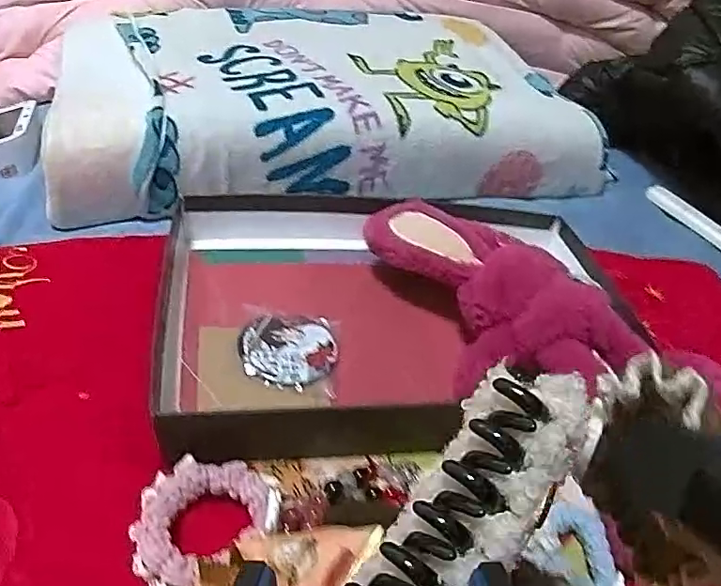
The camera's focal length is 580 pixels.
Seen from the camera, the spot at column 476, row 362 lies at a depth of 317 millimetres.
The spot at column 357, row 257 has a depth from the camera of 429 millimetres.
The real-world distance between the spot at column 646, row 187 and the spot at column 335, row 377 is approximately 604 millimetres.
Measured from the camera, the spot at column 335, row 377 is 325 millimetres away.
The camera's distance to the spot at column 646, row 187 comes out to 723 millimetres.
